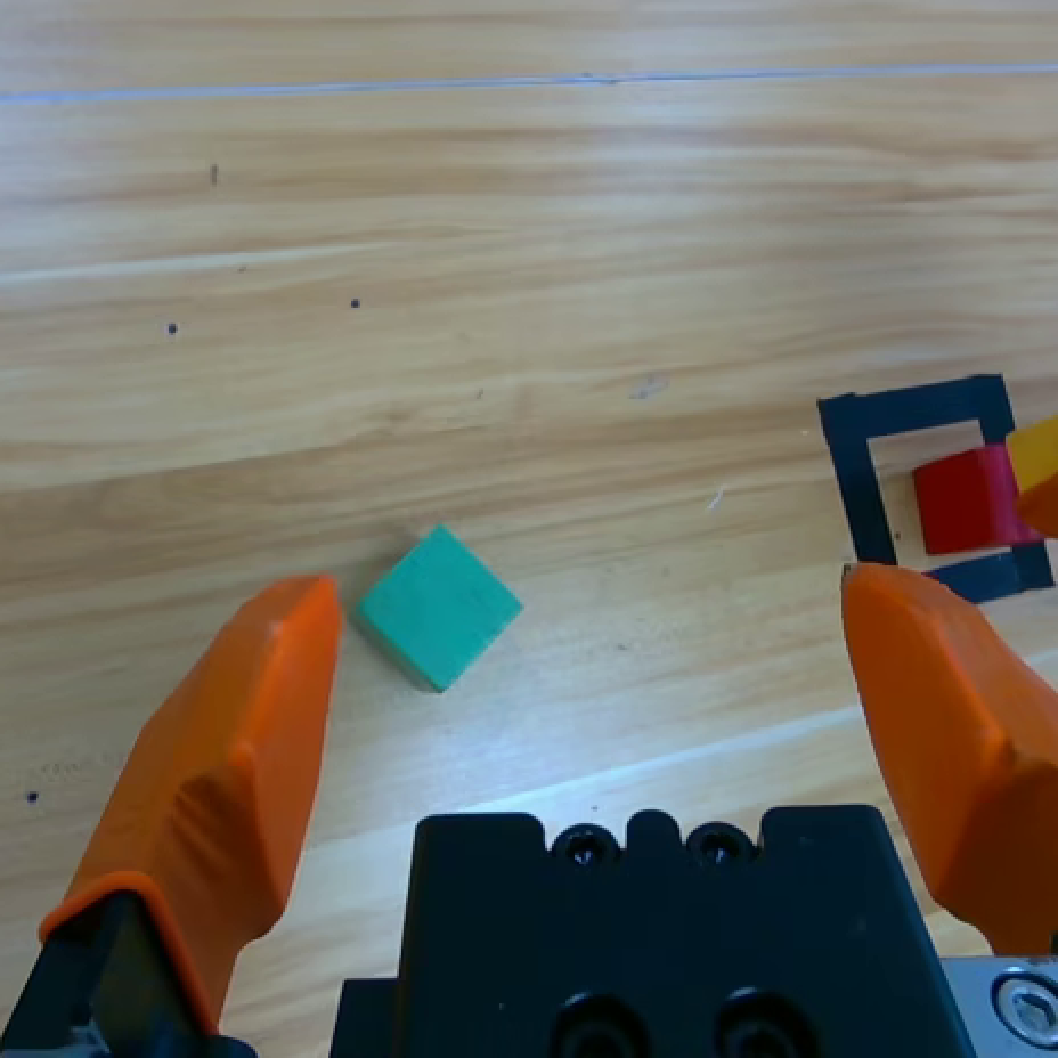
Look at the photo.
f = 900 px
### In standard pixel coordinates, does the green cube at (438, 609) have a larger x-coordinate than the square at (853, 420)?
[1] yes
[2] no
2

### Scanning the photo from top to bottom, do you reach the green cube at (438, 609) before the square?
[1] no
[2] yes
1

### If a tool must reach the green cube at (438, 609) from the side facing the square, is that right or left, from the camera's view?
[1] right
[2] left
1

